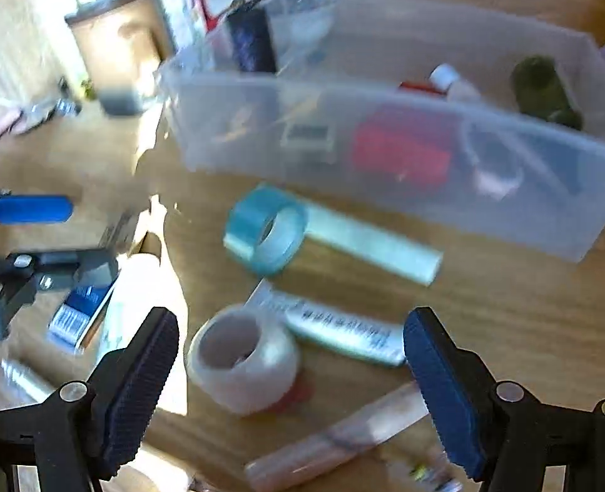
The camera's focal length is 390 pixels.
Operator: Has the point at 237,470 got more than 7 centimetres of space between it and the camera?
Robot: yes
